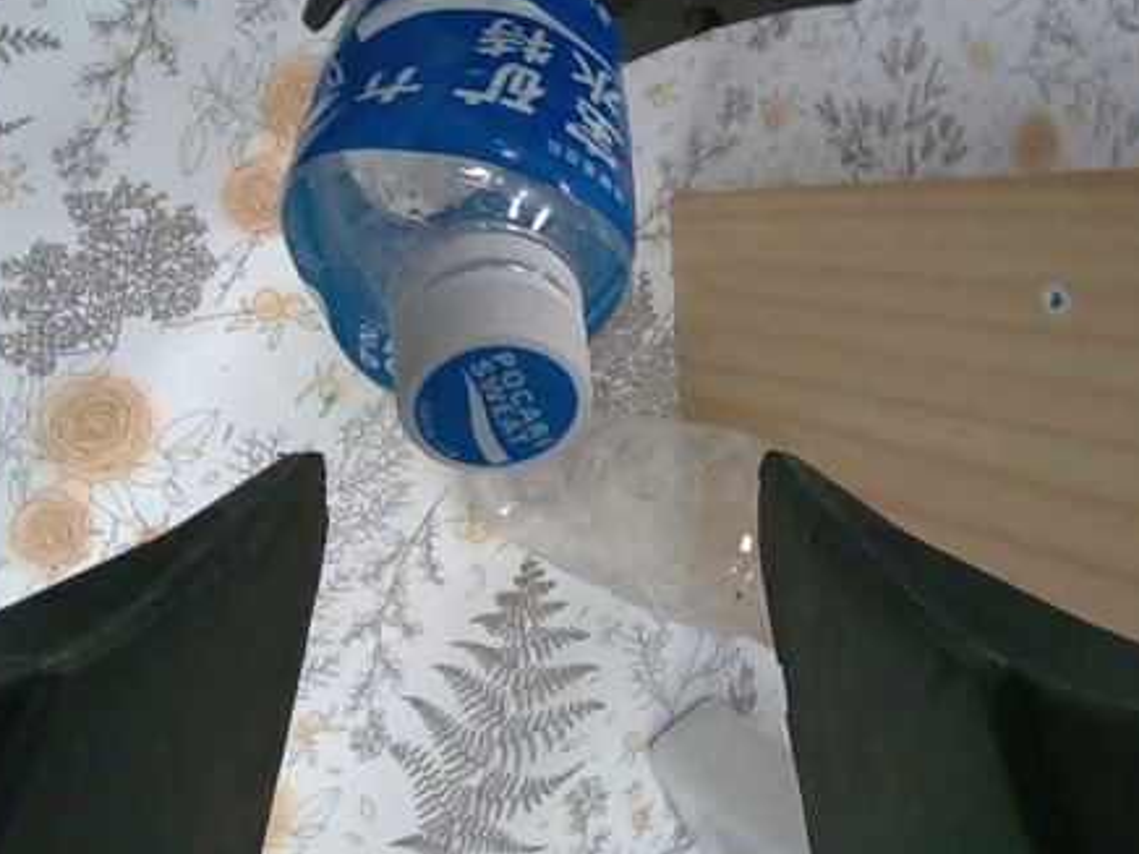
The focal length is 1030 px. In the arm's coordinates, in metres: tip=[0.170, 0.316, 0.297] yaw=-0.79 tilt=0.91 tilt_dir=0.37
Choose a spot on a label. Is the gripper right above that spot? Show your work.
Label: pixel (492, 406)
Going straight down, the gripper lands at: (489, 457)
Offset right in the picture: about -0.001 m
Offset up in the picture: about 0.008 m
Picture right, in the arm's axes = (cos(yaw), sin(yaw)) = (cos(-0.79), sin(-0.79)) = (0.704, -0.710)
Picture up, in the arm's axes = (-sin(yaw), cos(yaw)) = (0.710, 0.704)
Move = offset right * picture right + offset up * picture up = -0.001 * (0.704, -0.710) + 0.008 * (0.710, 0.704) = (0.005, 0.006) m
New position = tip + move = (0.170, 0.316) + (0.005, 0.006) = (0.175, 0.322) m
Length of the move = sqrt(0.005^2 + 0.006^2) = 0.008 m
Lined up (within 0.02 m)? 0.008 < 0.02, so yes
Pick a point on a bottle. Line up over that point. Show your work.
Bottle: pixel (458, 205)
Going straight down, the gripper lands at: (489, 457)
Offset right in the picture: about -0.004 m
Offset up in the picture: about 0.040 m
Picture right, in the arm's axes = (cos(yaw), sin(yaw)) = (cos(-0.79), sin(-0.79)) = (0.704, -0.710)
Picture up, in the arm's axes = (-sin(yaw), cos(yaw)) = (0.710, 0.704)
Move = offset right * picture right + offset up * picture up = -0.004 * (0.704, -0.710) + 0.040 * (0.710, 0.704) = (0.026, 0.031) m
New position = tip + move = (0.170, 0.316) + (0.026, 0.031) = (0.196, 0.347) m
Length of the move = sqrt(0.026^2 + 0.031^2) = 0.040 m
Lined up before moving (within 0.02 m)? 0.040 >= 0.02, so no
